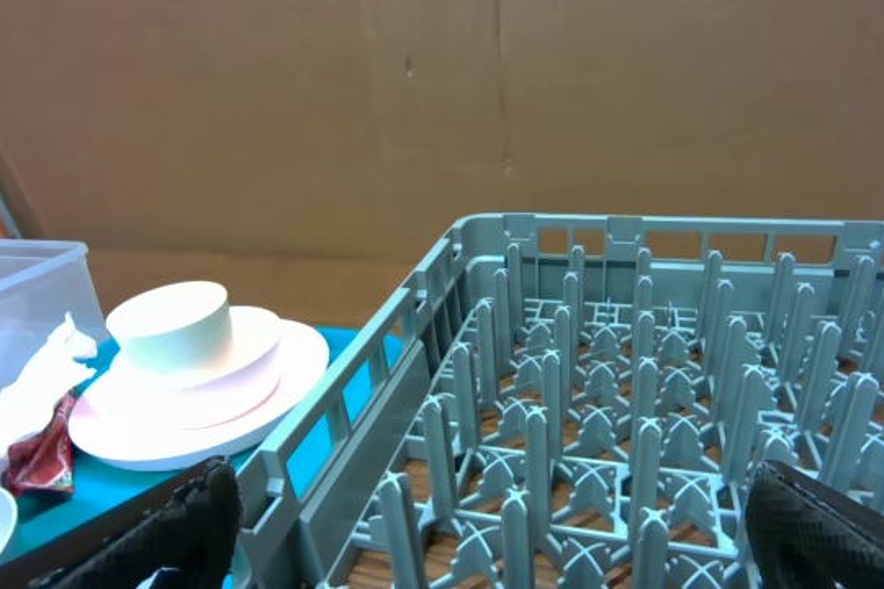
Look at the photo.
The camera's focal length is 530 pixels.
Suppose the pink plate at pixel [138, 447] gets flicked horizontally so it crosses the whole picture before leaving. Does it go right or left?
right
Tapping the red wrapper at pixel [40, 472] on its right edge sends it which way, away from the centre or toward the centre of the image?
away from the centre
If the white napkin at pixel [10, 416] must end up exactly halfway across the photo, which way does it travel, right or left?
right
